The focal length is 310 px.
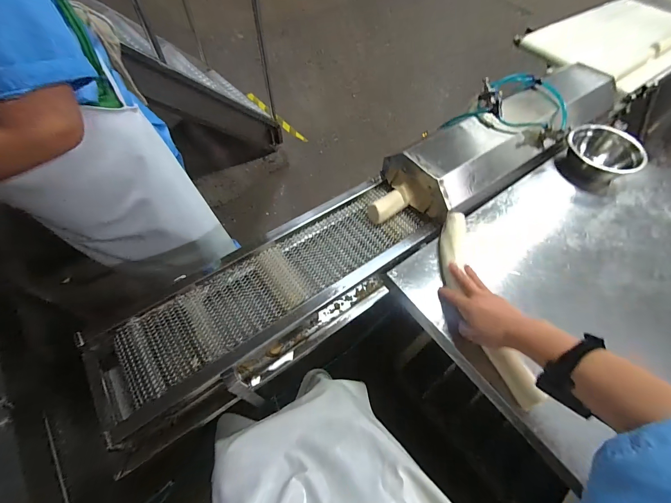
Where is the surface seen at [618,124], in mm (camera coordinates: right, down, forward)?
(953, -428, 1046)

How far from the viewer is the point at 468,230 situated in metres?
0.685

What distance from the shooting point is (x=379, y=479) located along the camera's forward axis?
51.5cm

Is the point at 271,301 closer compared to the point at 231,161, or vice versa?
the point at 271,301

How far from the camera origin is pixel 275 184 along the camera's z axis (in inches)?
69.74

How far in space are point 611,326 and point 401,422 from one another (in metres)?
0.672

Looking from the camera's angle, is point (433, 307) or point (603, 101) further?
point (603, 101)

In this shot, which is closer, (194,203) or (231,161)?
(194,203)

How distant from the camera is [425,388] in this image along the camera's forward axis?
3.344ft

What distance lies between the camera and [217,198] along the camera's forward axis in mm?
1670

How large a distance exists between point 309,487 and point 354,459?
0.287 ft

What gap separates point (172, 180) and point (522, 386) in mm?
808

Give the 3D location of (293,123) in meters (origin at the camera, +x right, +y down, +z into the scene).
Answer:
(-0.279, -0.845, 2.042)

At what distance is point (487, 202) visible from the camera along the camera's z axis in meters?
0.723

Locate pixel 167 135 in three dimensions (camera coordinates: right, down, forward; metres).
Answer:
(-0.397, -0.272, 0.731)

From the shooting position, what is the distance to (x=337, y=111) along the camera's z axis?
7.021ft

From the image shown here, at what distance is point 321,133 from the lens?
2.036 metres

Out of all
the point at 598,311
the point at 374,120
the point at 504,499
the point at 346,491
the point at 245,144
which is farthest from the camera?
the point at 374,120

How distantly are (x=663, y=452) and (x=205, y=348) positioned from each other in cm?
57.4

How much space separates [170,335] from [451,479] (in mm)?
890

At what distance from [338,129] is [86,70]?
1774 mm

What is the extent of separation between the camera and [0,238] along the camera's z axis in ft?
2.696

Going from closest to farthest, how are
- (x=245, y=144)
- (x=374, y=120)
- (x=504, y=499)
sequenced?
(x=504, y=499) < (x=245, y=144) < (x=374, y=120)
